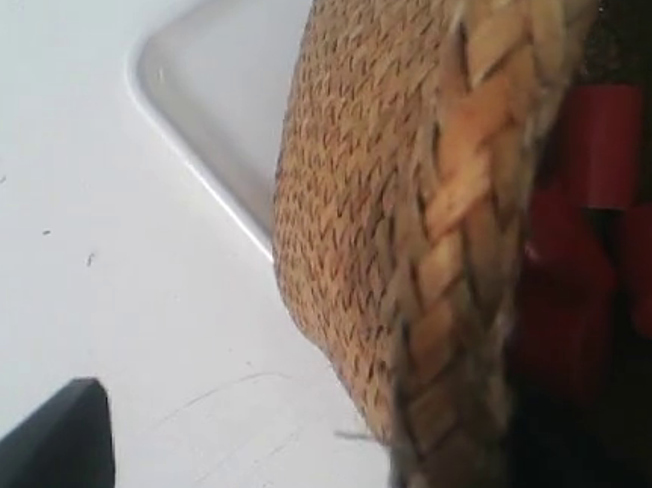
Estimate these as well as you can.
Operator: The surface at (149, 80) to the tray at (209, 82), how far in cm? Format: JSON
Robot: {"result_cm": 2.9}
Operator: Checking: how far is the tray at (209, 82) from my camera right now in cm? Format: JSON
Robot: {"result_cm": 36.4}
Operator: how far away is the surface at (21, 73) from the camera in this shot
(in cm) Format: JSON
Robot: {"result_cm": 34.3}
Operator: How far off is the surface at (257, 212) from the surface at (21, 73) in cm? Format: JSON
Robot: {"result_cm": 12.9}
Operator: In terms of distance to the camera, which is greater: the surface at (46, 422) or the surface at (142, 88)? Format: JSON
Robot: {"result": "surface at (142, 88)"}
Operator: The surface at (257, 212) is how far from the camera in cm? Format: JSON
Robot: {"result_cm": 35.1}
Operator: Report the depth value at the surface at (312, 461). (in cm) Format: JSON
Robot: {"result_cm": 33.5}
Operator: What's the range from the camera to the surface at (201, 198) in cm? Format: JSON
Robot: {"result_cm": 35.0}
